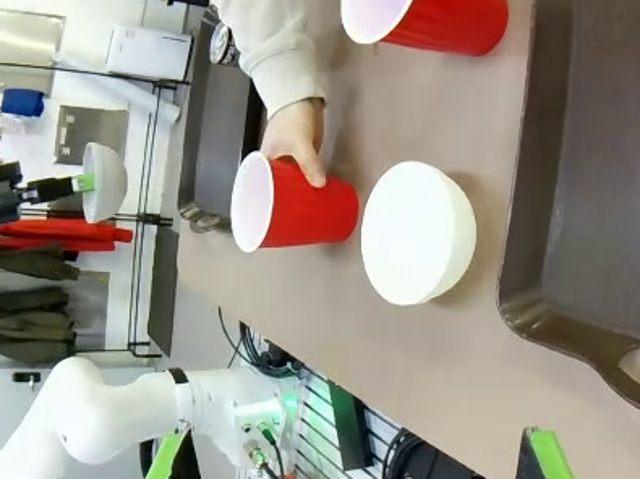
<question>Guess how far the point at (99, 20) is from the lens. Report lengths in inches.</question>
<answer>184.3 inches</answer>
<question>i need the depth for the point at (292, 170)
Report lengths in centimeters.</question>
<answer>55.6 centimeters</answer>
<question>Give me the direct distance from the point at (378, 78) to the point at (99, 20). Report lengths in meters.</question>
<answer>4.892 meters</answer>
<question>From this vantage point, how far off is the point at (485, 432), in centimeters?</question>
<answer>42.4 centimeters</answer>
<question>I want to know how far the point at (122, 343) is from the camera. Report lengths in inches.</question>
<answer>171.7 inches</answer>
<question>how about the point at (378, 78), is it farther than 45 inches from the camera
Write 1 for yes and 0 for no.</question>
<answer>0</answer>
